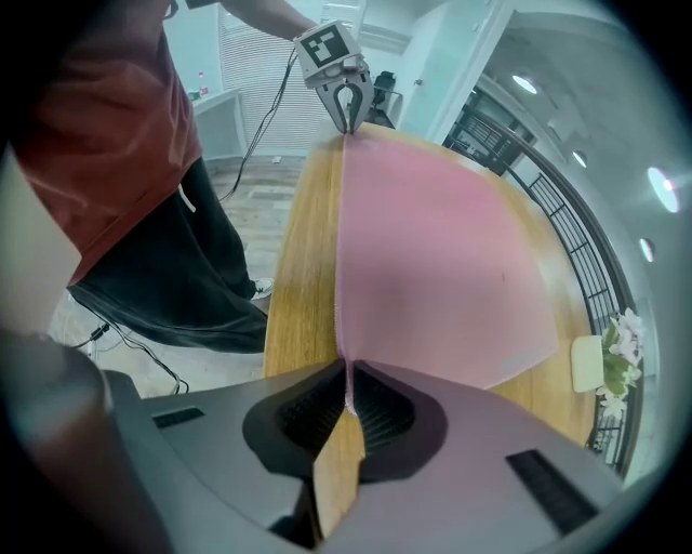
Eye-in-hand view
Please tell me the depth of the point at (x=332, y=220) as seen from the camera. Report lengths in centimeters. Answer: 15.5 centimeters.
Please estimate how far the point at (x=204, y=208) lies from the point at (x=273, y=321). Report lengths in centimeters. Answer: 27.1 centimeters.
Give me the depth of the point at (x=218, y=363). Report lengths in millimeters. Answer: 634 millimeters.
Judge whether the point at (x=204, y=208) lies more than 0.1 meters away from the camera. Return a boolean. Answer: True
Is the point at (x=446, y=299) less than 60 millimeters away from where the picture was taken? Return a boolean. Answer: False
